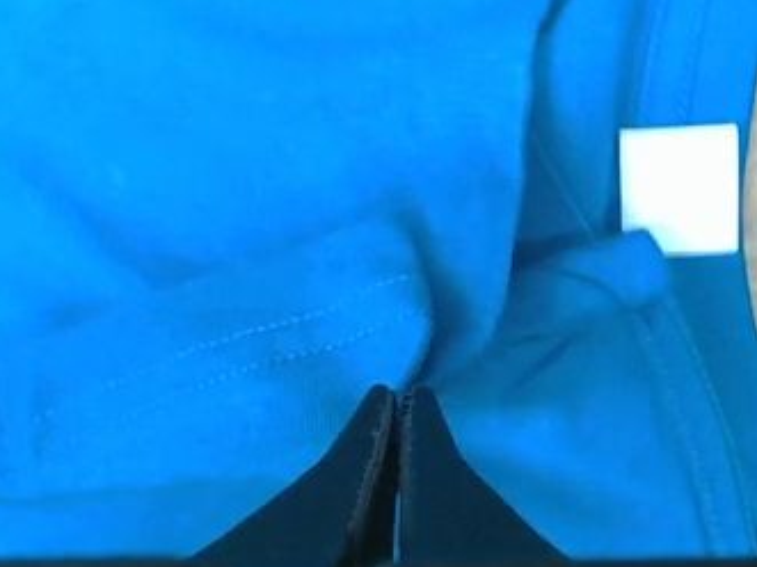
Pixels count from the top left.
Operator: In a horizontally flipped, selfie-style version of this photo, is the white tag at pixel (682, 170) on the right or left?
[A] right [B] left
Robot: B
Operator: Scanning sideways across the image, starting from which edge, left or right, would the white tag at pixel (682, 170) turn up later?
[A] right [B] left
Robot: B
